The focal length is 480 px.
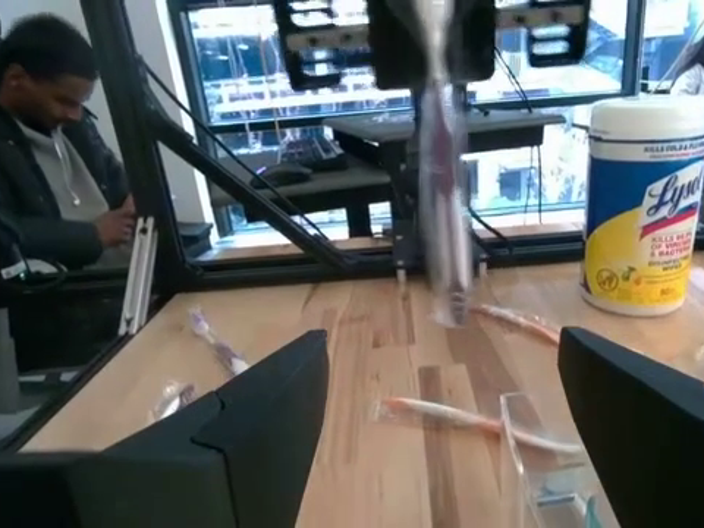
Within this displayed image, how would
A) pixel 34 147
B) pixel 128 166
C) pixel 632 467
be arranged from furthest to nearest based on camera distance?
1. pixel 34 147
2. pixel 128 166
3. pixel 632 467

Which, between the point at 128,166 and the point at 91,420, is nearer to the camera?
the point at 91,420

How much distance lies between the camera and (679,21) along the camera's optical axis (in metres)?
2.972

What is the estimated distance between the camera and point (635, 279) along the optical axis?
446 millimetres

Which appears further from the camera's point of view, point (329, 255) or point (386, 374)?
point (329, 255)

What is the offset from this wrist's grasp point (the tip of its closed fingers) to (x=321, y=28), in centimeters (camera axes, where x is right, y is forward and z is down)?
(-4.0, 17.7, -15.8)

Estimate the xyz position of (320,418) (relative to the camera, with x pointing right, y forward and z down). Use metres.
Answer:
(-0.006, 0.099, 0.032)

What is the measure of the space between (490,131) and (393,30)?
826 mm

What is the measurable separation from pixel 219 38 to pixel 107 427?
3.573 m

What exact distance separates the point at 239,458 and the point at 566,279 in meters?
0.579

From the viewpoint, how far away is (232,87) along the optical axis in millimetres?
3565

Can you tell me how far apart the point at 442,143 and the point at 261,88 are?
3618 millimetres

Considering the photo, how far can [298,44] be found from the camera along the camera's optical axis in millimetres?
285

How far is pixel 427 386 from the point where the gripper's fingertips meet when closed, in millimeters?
314

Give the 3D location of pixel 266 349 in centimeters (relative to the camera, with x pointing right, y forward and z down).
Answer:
(-8.6, 50.0, 8.8)

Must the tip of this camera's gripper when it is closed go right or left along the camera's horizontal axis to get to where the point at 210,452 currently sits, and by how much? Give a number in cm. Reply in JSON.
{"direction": "left", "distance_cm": 4.0}

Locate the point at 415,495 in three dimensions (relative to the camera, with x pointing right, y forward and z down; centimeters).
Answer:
(4.1, 30.0, 14.7)

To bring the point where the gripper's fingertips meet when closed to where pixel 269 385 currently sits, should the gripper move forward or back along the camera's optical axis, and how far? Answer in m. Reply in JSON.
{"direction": "back", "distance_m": 0.029}

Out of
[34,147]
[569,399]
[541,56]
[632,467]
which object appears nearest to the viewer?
[632,467]

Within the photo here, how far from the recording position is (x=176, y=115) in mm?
631

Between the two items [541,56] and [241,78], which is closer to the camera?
[541,56]

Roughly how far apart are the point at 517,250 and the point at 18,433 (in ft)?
1.864

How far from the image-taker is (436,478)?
0.310 m

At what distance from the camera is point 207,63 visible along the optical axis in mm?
3522

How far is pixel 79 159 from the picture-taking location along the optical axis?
133.4 cm

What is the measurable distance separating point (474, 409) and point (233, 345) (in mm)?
269

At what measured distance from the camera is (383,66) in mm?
271
